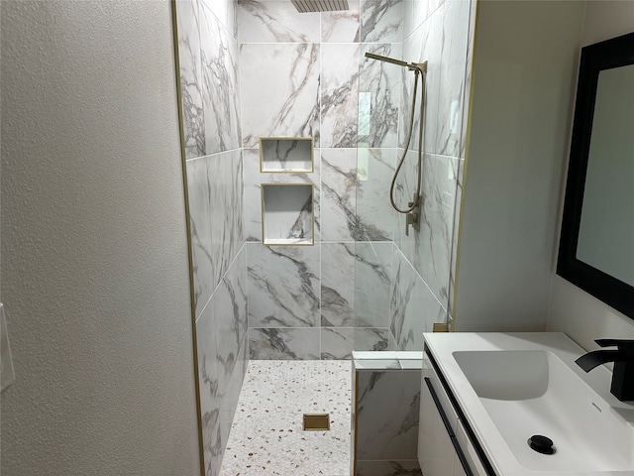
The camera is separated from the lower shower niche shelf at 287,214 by 4.25 m.
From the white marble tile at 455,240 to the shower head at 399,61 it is 0.96 m.
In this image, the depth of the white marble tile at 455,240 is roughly 2.70 m.
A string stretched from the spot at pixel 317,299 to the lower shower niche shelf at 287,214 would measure 0.54 m.
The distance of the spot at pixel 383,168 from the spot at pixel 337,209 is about 0.77 m.
